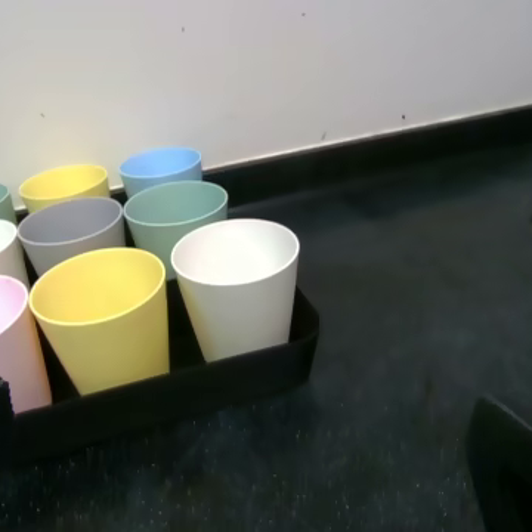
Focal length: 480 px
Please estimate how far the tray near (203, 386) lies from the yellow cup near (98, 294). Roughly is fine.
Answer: 9 centimetres
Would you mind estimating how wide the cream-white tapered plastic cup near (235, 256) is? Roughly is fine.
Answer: 6 centimetres
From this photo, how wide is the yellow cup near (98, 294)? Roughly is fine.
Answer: 6 centimetres
